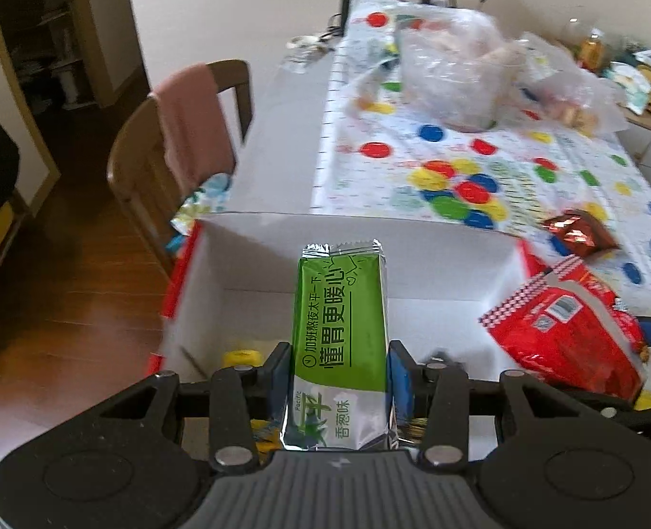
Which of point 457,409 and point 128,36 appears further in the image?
point 128,36

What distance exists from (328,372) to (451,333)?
9.24 inches

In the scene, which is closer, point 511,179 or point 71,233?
point 511,179

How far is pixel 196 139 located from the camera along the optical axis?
26.73 inches

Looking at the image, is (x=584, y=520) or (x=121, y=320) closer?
(x=584, y=520)

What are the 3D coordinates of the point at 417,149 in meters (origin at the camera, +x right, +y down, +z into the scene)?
(0.138, -0.173, 0.507)

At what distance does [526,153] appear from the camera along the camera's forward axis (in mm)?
517

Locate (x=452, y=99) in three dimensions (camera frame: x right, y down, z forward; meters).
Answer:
(0.201, -0.265, 0.503)

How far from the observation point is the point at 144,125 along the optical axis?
1.797ft

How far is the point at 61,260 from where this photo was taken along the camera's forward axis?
1.294 meters

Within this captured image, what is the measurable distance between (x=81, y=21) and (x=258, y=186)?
7.916 feet

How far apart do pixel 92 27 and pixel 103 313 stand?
1.937 m

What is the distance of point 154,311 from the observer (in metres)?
1.170

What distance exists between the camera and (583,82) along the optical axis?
503 mm

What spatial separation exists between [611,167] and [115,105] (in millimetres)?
2791

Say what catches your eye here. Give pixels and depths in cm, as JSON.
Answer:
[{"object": "spotted cloth", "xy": [510, 176], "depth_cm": 48.2}, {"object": "wooden chair", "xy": [151, 170], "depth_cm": 61.3}, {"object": "open white cardboard box", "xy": [247, 252], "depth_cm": 31.0}, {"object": "green cracker packet", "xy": [343, 319], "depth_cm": 14.6}]

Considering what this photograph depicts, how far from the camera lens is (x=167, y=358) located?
218 millimetres

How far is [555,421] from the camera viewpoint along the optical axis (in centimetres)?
6.0
